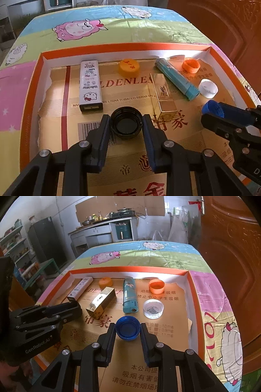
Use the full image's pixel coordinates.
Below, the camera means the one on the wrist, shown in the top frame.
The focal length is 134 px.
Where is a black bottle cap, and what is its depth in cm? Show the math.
Location: (127, 126)
Edge pixels: (126, 106), (126, 139)
Span in the image = 139 - 106 = 33 px
True span ≈ 3.1 cm
Distance = focal length · true span / span in the image = 134 · 3.1 / 33 = 12.6 cm
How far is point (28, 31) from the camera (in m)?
0.265
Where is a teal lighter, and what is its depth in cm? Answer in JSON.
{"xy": [176, 78], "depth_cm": 17.4}
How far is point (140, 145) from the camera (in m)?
0.120
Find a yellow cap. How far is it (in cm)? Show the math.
Location: (129, 67)
Edge pixels: (118, 68), (140, 68)
Span in the image = 140 - 118 = 22 px
True span ≈ 2.9 cm
Distance = focal length · true span / span in the image = 134 · 2.9 / 22 = 17.7 cm
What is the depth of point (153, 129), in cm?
9.4
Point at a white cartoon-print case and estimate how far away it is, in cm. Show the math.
Location: (90, 85)
Edge pixels: (79, 87), (100, 85)
Span in the image = √((100 - 79)² + (87 - 85)²) = 21 px
True span ≈ 2.4 cm
Distance = focal length · true span / span in the image = 134 · 2.4 / 21 = 15.3 cm
